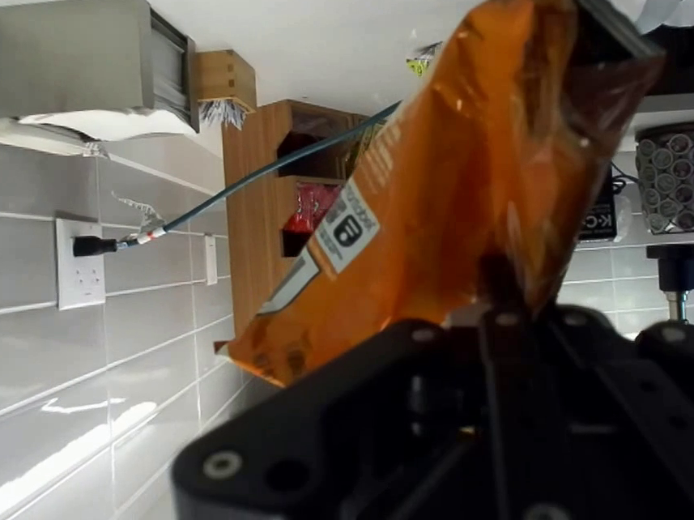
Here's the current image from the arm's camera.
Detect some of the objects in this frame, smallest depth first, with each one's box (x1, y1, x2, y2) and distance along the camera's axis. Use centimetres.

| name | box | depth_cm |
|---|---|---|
| small wooden box | [196, 50, 258, 113] | 74.5 |
| white power socket | [56, 219, 106, 310] | 78.5 |
| wooden shelf organizer | [223, 100, 366, 335] | 104.5 |

